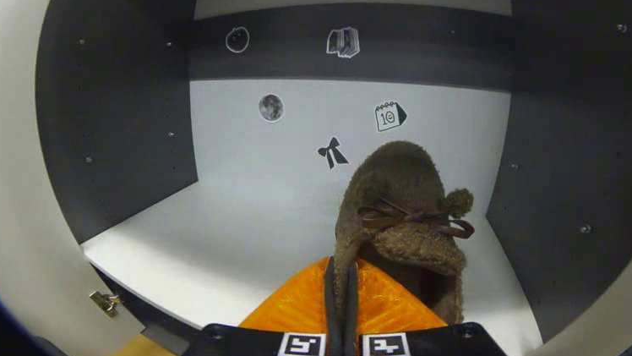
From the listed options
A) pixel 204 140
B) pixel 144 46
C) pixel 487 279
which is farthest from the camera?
pixel 204 140

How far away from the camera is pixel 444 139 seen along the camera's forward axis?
1.051 feet

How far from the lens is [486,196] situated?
33.5 cm

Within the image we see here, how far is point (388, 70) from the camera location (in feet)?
0.999

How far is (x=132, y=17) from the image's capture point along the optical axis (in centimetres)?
23.2

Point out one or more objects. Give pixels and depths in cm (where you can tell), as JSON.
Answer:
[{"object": "white shelf", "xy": [220, 240], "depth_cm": 30.8}, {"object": "brown fuzzy shoe", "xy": [403, 206]}]

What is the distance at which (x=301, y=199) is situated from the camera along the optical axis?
1.345 ft

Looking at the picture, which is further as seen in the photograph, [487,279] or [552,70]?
[487,279]

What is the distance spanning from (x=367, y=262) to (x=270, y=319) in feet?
0.222

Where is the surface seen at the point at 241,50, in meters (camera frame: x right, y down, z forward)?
(-0.116, -0.209, 0.347)

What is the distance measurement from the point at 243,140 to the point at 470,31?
370 mm

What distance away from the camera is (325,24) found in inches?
11.87

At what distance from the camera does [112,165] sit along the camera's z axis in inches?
10.99

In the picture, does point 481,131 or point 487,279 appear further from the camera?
point 481,131

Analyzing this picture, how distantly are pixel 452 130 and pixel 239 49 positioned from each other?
331mm

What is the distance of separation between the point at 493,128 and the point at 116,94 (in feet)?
1.628

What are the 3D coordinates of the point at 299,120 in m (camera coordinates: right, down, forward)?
(-0.024, -0.090, 0.366)

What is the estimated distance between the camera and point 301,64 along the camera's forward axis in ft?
1.094
